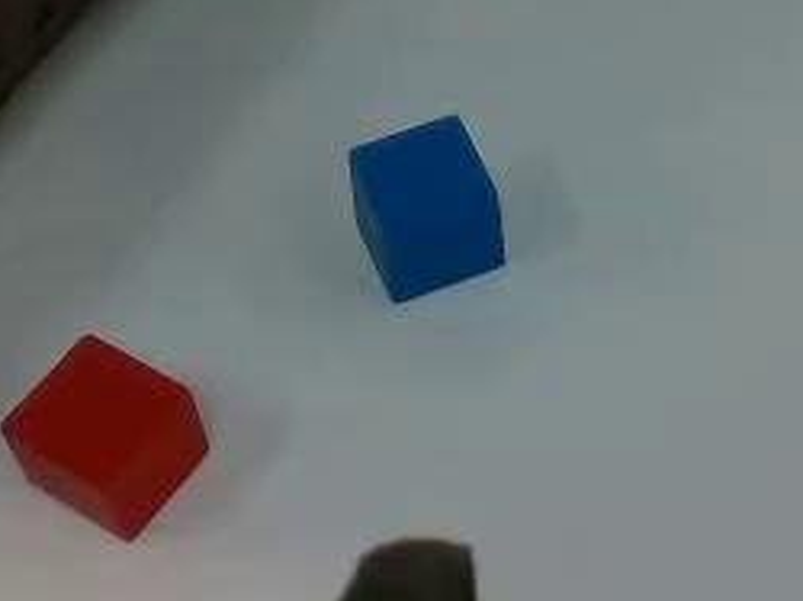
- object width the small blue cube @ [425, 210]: 1.4 in.
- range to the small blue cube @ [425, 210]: 17.9 in.
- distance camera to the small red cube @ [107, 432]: 16.6 in.
